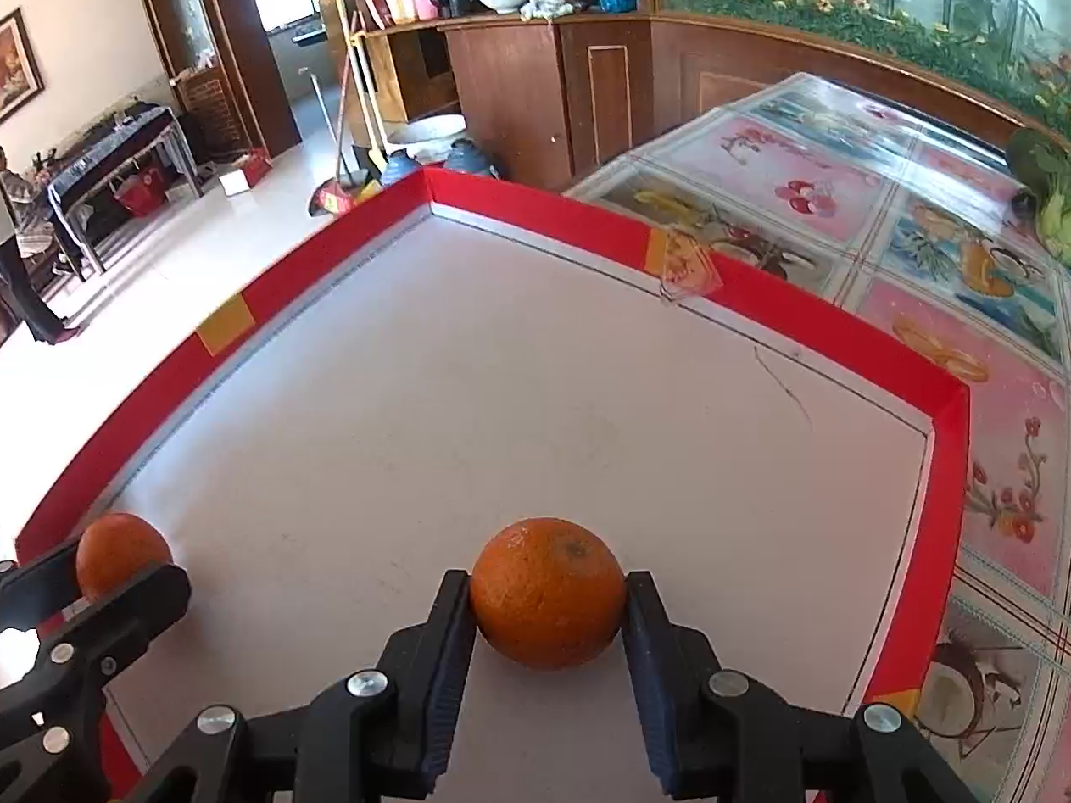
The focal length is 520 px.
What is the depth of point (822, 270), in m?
0.219
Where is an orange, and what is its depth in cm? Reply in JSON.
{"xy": [546, 586], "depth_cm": 10.0}
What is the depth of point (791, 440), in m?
0.156
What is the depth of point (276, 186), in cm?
226.3
